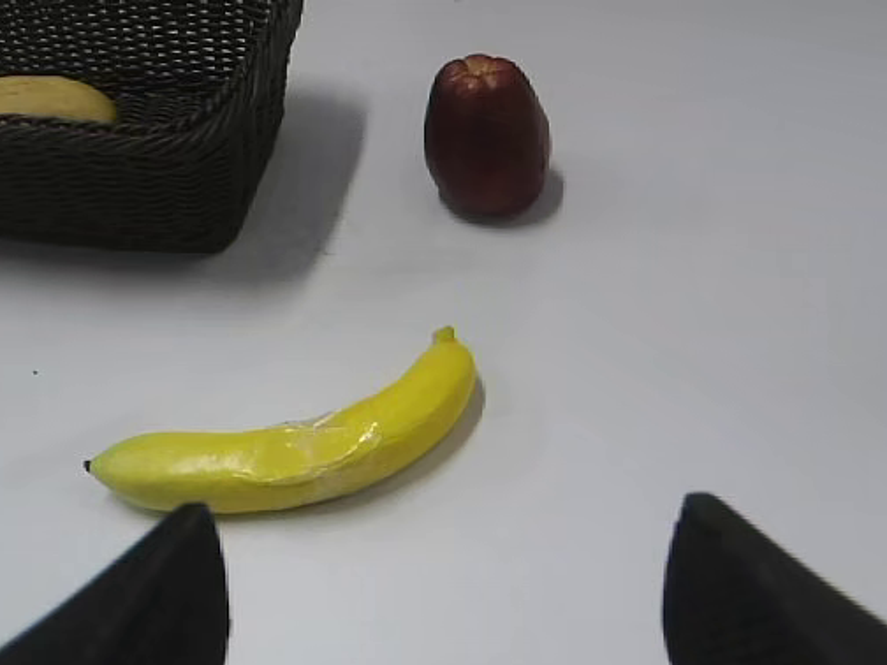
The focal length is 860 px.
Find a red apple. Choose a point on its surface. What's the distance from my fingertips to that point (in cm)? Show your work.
Where the fingertips would meet: pixel (449, 571), depth ≈ 12.1 cm
Red apple: pixel (488, 134), depth ≈ 45.1 cm
Ahead = object depth − fingertip depth = 45.1 − 12.1 = 33.0 cm
Right of the fingertips ≈ 1.7 cm
Down from the fingertips ≈ -15.9 cm
Straight-line distance = √(ahead² + right² + down²) = √(33.0² + 1.7² + (-15.9)²) = 36.7 cm
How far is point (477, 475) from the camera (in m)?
0.387
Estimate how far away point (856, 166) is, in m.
0.497
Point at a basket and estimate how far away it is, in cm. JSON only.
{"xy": [104, 176], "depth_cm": 42.7}
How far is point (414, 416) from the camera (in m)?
0.372
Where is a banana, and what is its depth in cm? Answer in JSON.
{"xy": [298, 442], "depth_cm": 36.5}
